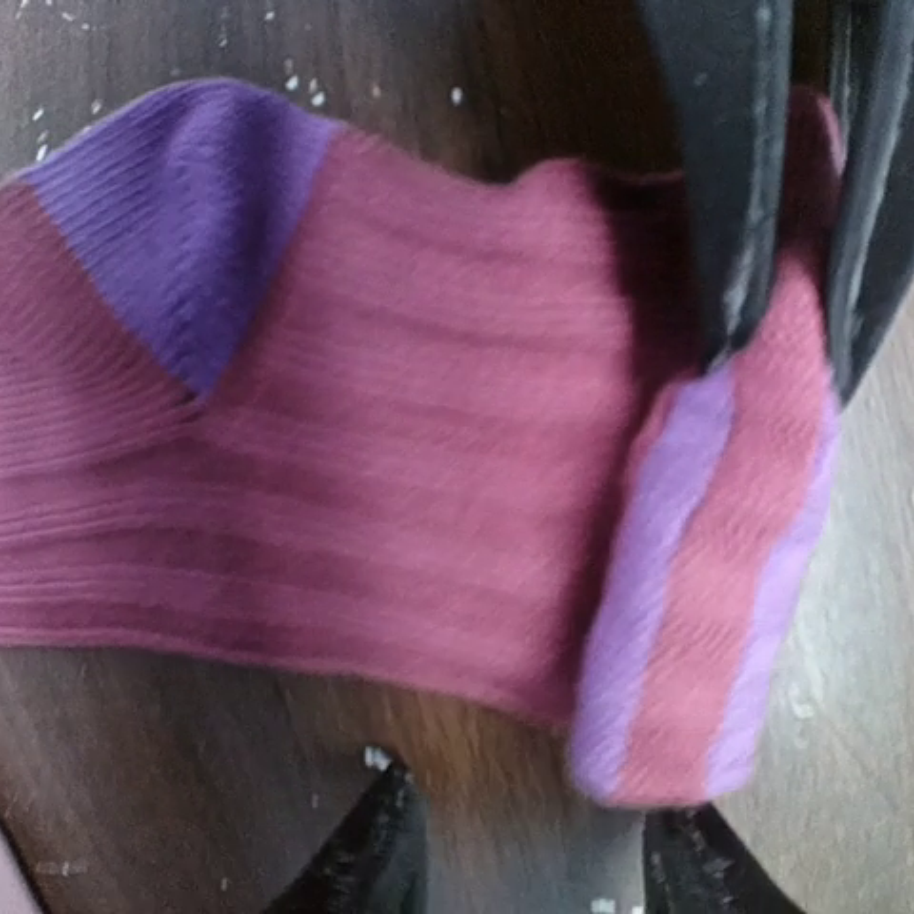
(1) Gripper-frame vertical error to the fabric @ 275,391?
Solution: 61 millimetres up
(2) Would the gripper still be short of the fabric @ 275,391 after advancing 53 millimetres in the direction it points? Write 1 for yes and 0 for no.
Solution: 0
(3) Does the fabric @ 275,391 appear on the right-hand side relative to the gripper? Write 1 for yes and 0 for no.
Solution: 0
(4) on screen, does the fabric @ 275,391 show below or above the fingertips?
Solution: above
